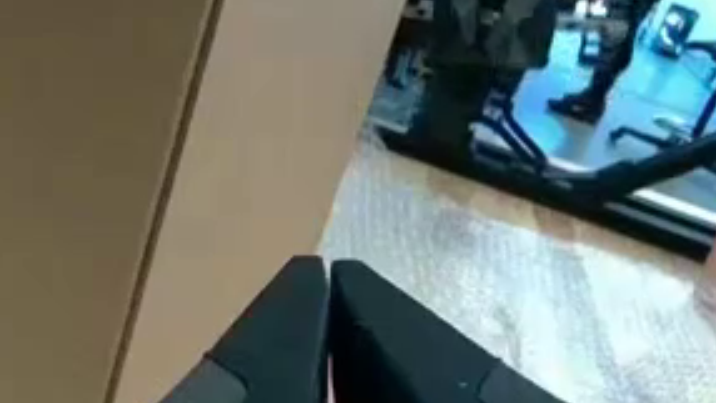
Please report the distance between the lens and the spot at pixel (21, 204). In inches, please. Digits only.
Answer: 8.2
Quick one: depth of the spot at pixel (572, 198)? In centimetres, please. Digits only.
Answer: 75.4
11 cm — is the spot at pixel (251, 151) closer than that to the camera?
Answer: No
